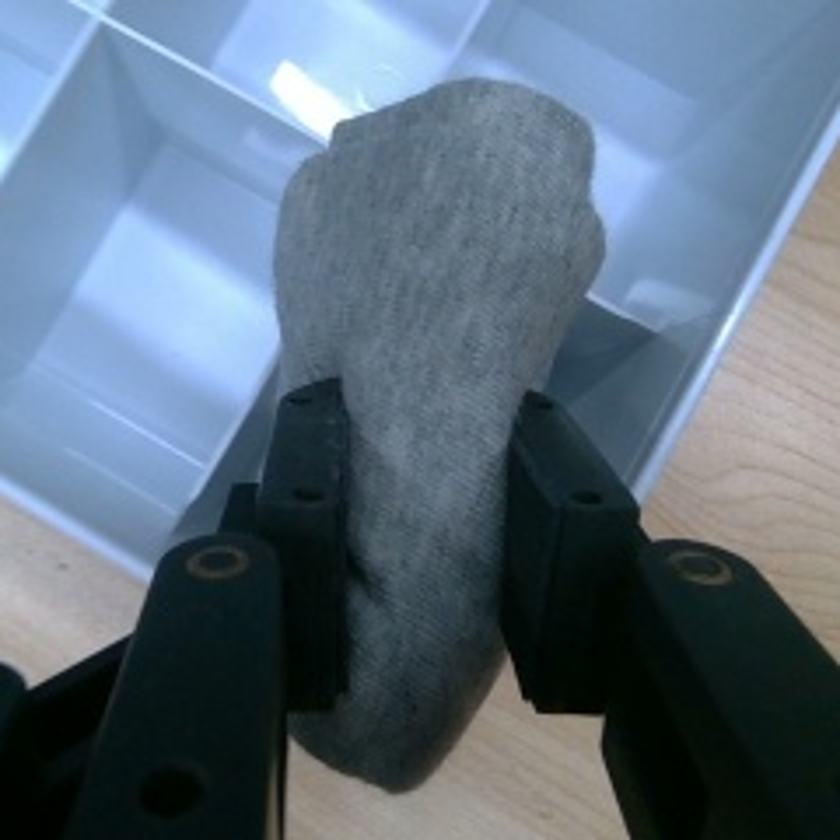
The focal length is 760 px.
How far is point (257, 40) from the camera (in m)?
0.20
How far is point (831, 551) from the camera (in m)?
0.20
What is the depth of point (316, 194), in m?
0.10
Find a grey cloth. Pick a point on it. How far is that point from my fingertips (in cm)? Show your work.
Where the fingertips would meet: pixel (412, 463), depth ≈ 11.2 cm
Grey cloth: pixel (439, 229), depth ≈ 8.7 cm
Forward = object depth - fingertip depth = 8.7 - 11.2 = -2.5 cm
Right of the fingertips ≈ 0.1 cm
Down from the fingertips ≈ -2.8 cm
Total distance = √(forward² + right² + down²) = √((-2.5)² + 0.1² + (-2.8)²) = 3.8 cm
